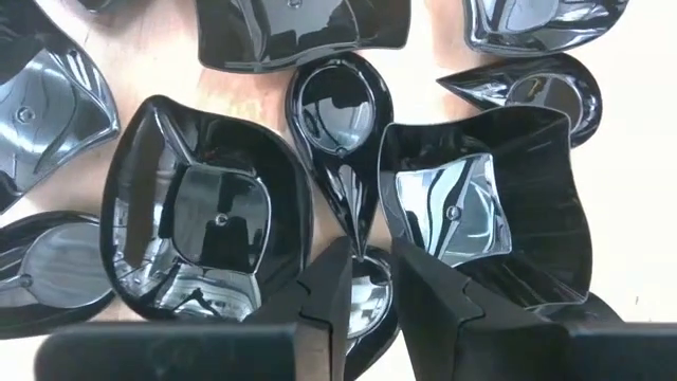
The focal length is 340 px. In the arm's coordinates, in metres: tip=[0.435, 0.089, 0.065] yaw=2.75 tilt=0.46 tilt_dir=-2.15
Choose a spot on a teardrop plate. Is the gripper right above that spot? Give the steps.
Teardrop plate: pixel (336, 118)
Spot straight below the gripper: (350, 241)
Gap right in the picture ≈ -0.007 m
Gap up in the picture ≈ 0.059 m
Picture right, in the arm's axes = (cos(yaw), sin(yaw)) = (cos(2.75), sin(2.75)) = (-0.924, 0.382)
Picture up, in the arm's axes = (-sin(yaw), cos(yaw)) = (-0.382, -0.924)
Move = gap right · picture right + gap up · picture up = -0.007 · (-0.924, 0.382) + 0.059 · (-0.382, -0.924) = (-0.016, -0.057) m
New position = tip + move = (0.435, 0.089) + (-0.016, -0.057) = (0.419, 0.032) m
Distance to move = √((-0.016)² + (-0.057)²) = 0.059 m
Lined up (within 0.02 m)? 0.059 ≥ 0.02, so no
